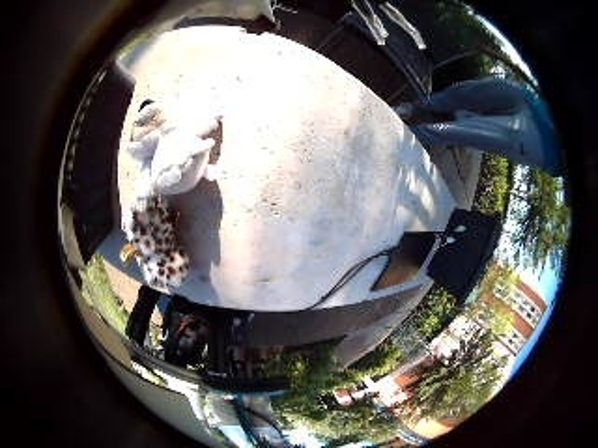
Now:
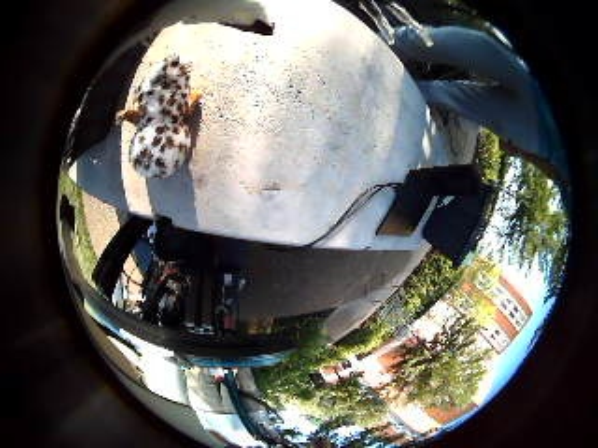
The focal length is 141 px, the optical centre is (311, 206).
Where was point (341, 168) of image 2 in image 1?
[326, 257]
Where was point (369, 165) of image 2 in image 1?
[356, 244]
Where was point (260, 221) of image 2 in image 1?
[258, 300]
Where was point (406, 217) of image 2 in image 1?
[406, 265]
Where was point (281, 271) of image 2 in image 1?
hidden
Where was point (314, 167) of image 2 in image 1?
[299, 261]
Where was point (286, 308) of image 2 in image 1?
[296, 338]
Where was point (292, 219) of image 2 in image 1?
[285, 297]
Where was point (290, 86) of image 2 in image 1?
[265, 201]
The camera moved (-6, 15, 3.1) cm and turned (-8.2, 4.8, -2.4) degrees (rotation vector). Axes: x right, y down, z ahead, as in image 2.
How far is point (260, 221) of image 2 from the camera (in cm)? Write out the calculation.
Same point in image 1: (258, 300)
Lens distortion: too large to triangulate
Estimated depth ~ 27.6 cm
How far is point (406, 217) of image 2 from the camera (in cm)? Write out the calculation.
Same point in image 1: (406, 265)
Lens distortion: too large to triangulate
Estimated depth ~ 50.0 cm
